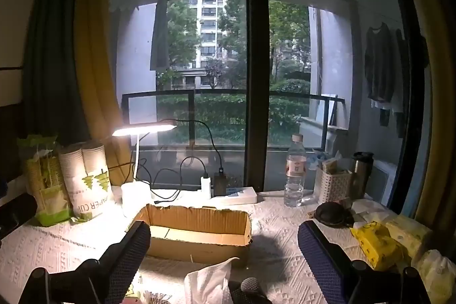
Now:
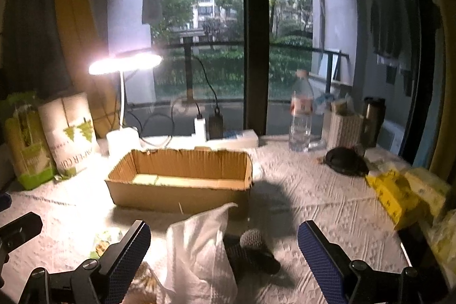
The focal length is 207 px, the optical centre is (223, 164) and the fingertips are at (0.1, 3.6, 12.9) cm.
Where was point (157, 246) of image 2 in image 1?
[176, 290]
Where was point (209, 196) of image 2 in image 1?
[215, 250]
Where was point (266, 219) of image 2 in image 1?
[262, 268]
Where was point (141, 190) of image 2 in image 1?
[157, 242]
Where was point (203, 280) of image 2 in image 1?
out of view
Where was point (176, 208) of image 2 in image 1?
[187, 258]
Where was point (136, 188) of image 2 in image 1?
[153, 240]
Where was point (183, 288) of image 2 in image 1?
out of view
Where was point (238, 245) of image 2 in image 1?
[239, 289]
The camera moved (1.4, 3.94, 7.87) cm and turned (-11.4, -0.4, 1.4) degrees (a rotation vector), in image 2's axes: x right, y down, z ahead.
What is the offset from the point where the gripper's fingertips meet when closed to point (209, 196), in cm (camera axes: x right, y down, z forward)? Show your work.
Same point in image 1: (215, 250)
Lens distortion: small
Without the rotation = (215, 250) rotated by (11.4, 0.4, -1.4) degrees = (218, 205)
Shift in x = 218 − 209 = 9 px, too small to triangulate
Depth ≈ 31.2 cm
Right of the camera = (x − centre x) × depth / focal length = (209 − 223) × 31.2 / 207 = -2.1 cm
Down from the camera = (y − centre y) × depth / focal length = (196 − 164) × 31.2 / 207 = 4.8 cm
From the fingertips = (right, down, depth) − fingertips = (-2.1, 4.8, 31.2) − (0.1, 3.6, 12.9) = (-2.2, 1.2, 18.3) cm
Between the fingers? no
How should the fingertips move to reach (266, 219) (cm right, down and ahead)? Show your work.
Same point in image 1: (262, 268)
Lens distortion: too large to triangulate
Depth ≈ 33.7 cm
Right of the camera ≈ 7.3 cm
Down from the camera ≈ 9.3 cm
From the fingertips = (right, down, depth) − fingertips = (7.3, 9.3, 33.7) − (0.1, 3.6, 12.9) = (7.2, 5.7, 20.8) cm
Between the fingers? no
